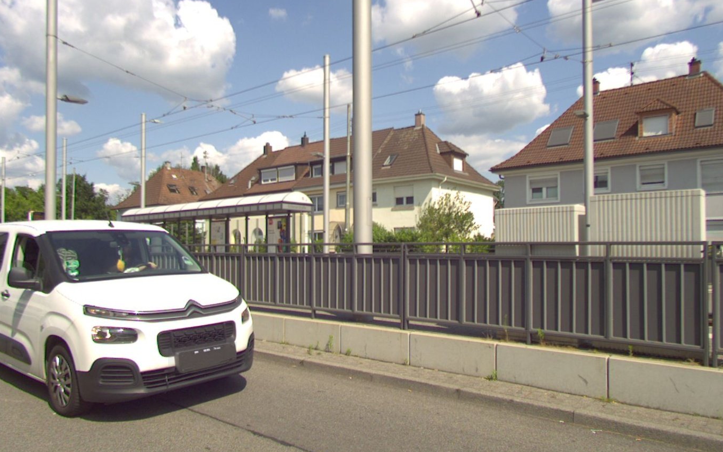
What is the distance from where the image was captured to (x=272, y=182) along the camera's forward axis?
163ft

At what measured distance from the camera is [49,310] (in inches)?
176

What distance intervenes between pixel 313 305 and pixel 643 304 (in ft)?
12.3

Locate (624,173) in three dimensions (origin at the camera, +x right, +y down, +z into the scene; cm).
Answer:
(1371, -266, 2873)

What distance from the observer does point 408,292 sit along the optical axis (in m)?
5.96

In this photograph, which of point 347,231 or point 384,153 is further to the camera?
point 384,153

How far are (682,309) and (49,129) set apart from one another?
13.5 m

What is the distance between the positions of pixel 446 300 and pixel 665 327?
6.55ft

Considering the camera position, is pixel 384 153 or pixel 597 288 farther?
pixel 384 153

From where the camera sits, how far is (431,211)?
31922 mm

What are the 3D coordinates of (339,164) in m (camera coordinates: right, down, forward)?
(-1.81, -4.73, 41.82)

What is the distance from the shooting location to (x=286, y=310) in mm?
7677

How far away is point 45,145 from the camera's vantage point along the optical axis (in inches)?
495

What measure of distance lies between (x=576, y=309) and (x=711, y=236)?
118 centimetres

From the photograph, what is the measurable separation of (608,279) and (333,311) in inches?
125

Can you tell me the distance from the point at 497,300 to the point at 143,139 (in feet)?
93.7

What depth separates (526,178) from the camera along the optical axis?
3182 cm

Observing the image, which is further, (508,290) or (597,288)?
(508,290)

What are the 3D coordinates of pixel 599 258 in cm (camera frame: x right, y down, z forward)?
(208, 28, 477)

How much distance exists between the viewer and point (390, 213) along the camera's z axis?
37.6m

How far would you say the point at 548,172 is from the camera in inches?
1223

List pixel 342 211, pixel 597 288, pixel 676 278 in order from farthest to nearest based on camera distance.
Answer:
pixel 342 211 → pixel 597 288 → pixel 676 278

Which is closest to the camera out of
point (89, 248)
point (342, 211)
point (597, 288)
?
point (597, 288)
